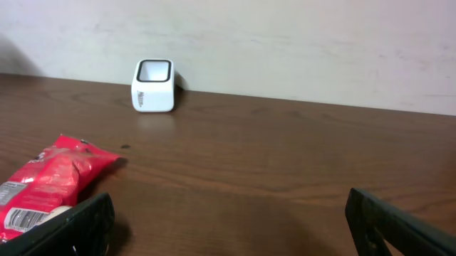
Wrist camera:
Input: Estimate the gripper-frame move that brings the fingertips to the black barcode at (23, 217). No need to be exact.
Output: left: 207 millimeters, down: 111 millimeters and forward: 101 millimeters
Input: After going 60 millimeters forward, am I still short of the red stick packet at (43, 187)? True or false?
Output: true
Input: Estimate how far the red stick packet at (43, 187) sits to the left or right of the gripper tips. No need to be exact.
Output: left: 211 millimeters
